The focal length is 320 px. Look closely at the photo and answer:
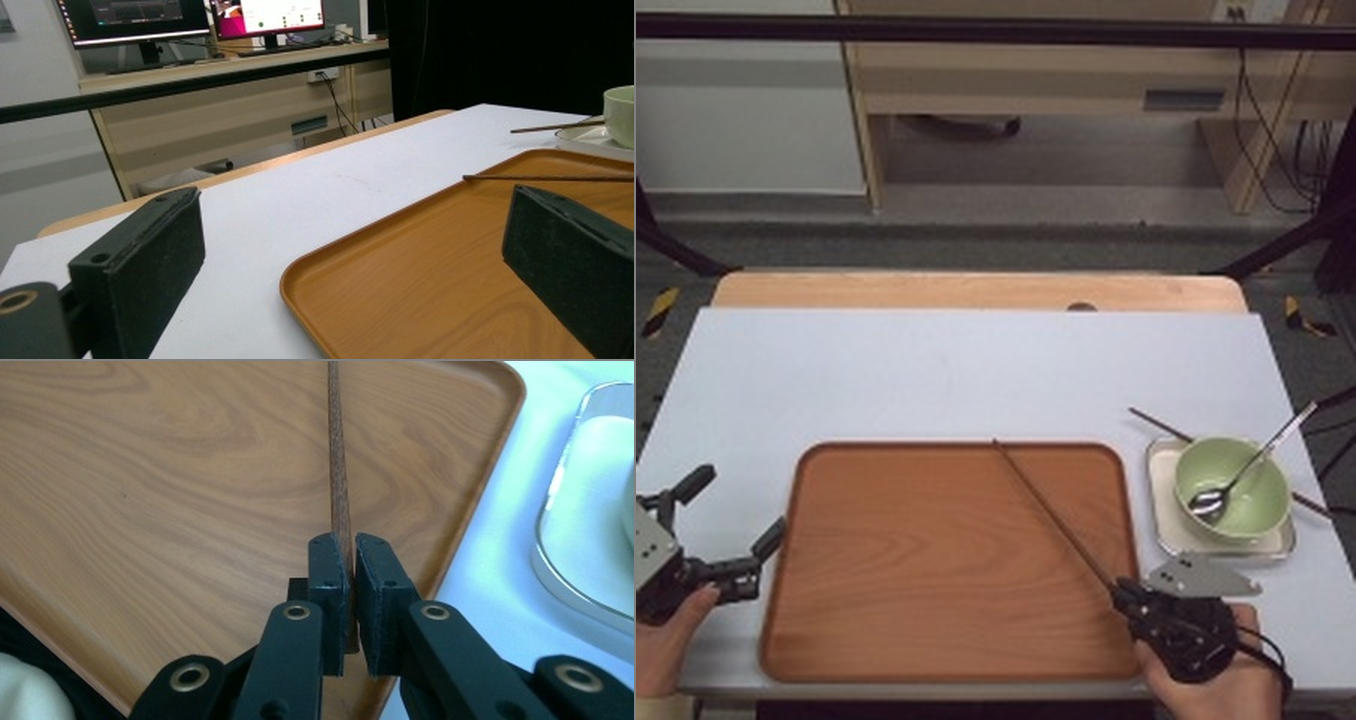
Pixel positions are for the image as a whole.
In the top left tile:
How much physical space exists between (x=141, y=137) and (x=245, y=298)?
4.142 feet

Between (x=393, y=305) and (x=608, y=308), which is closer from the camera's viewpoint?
(x=608, y=308)

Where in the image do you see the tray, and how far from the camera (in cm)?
(418,276), 23.3 cm

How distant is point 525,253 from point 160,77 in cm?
130.6

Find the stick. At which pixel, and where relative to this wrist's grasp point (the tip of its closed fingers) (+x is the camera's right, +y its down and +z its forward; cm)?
(545, 178), offset (22.3, -0.6, 21.6)

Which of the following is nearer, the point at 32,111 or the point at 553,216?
the point at 553,216

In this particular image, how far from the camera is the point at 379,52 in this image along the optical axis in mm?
1387

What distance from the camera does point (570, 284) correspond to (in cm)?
7.3

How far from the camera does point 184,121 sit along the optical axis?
1352 millimetres

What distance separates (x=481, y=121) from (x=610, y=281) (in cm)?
57.7

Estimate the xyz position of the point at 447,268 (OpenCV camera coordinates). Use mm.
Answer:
(96, 66, 236)

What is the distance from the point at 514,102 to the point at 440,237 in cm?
115.4

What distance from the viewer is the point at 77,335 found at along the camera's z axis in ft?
0.174

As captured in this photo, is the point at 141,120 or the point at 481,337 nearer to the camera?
the point at 481,337

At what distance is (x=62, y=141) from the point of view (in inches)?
44.62

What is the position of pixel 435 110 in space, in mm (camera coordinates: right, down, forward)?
(556, -320, 1507)

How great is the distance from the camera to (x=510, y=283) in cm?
21.6

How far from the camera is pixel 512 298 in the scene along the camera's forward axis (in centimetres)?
20.5

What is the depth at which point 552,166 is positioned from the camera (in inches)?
14.62
